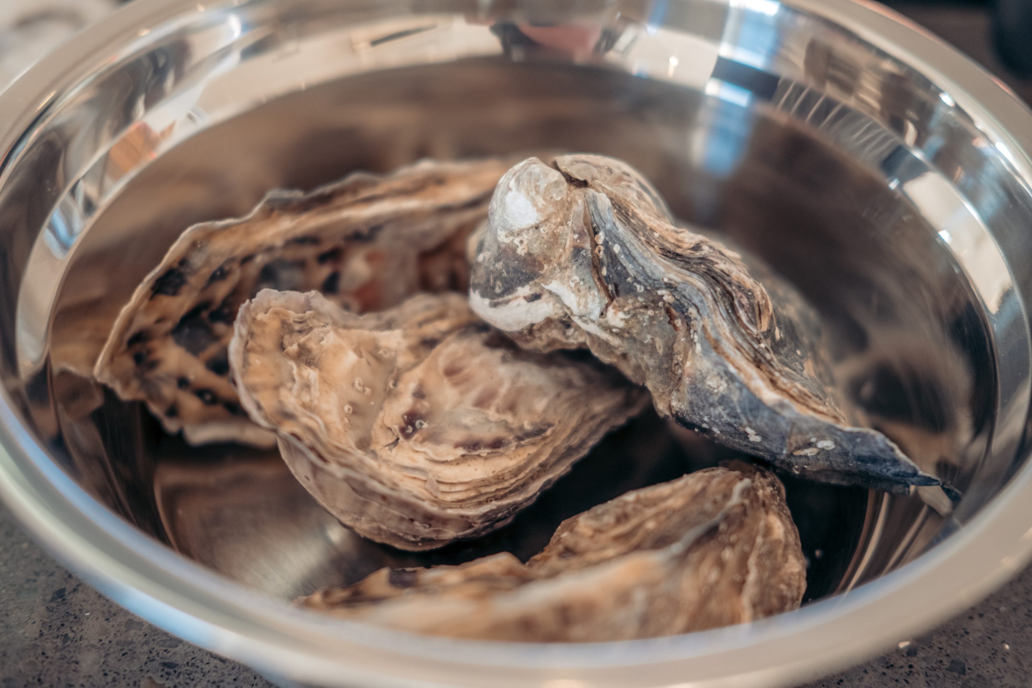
Determine the additional camera distance of point <914, 365> over the oyster @ <609, 572>. Tell me briefly.
It's 5.4cm deeper.
What depth would a depth sensor at the camera report for point <861, 325>? Tell me briefly.
The depth is 24.9cm.
Range to point <356, 229>? Tell me briefly.
About 23.7cm from the camera.
Distance of point <100, 165> from the lens? Tell me briefly.
It's 22.1cm away.
What distance separates the oyster @ <609, 572> from point <914, 365>? Tell me briefly.
About 10.2cm.
